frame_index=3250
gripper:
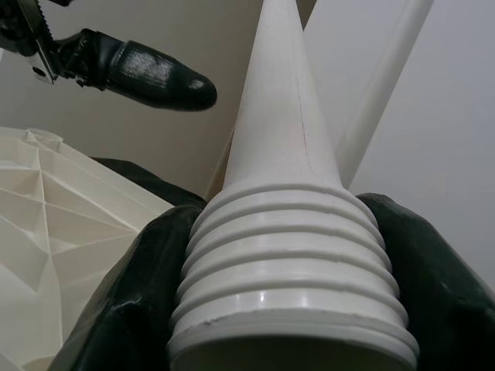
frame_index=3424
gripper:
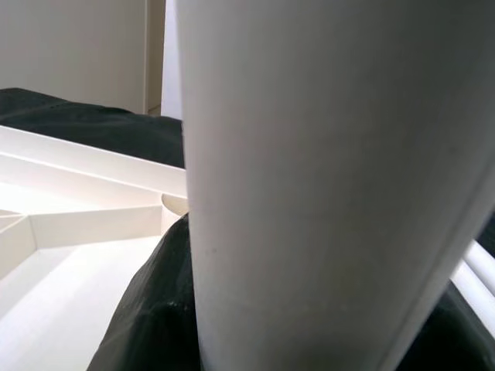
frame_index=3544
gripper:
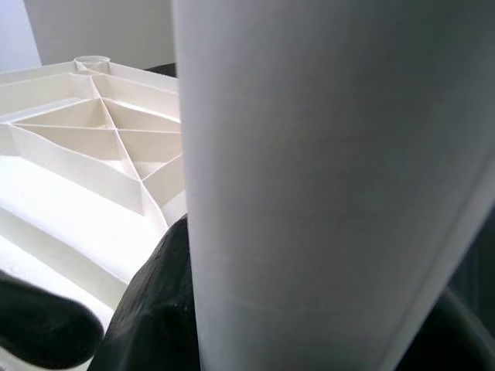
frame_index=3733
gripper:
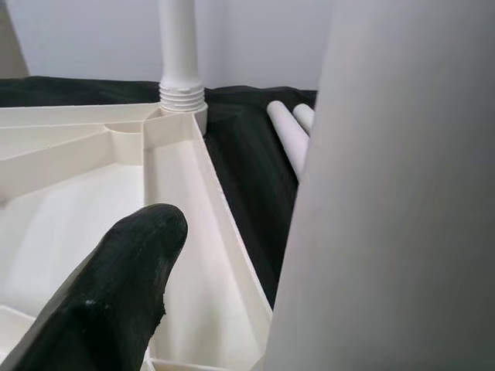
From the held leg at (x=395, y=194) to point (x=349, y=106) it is 19 mm.
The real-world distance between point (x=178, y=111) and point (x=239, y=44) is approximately 175 mm.
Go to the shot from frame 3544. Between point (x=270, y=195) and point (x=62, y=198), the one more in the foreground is point (x=270, y=195).
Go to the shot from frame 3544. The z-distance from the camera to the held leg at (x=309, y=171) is 47 mm.
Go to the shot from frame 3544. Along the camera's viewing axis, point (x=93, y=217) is 204 mm out.
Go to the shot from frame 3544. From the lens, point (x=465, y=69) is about 41 mm away.
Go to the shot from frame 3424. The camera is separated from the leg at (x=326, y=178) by 47 mm.
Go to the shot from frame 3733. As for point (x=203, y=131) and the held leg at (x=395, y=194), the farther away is point (x=203, y=131).
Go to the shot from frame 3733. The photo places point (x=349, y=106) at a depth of 61 mm.
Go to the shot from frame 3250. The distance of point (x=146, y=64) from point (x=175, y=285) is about 127 mm.
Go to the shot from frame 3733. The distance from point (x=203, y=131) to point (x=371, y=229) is 363 mm.
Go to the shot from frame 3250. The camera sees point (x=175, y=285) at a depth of 65 mm.
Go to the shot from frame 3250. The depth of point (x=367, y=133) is 568 mm.
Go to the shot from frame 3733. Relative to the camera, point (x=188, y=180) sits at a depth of 309 mm.
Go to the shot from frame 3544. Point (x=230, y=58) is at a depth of 46 mm.
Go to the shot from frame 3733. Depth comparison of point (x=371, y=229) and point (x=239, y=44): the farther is point (x=239, y=44).
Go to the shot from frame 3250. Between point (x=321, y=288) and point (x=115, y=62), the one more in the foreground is point (x=321, y=288).
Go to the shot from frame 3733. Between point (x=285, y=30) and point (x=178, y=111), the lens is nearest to point (x=178, y=111).
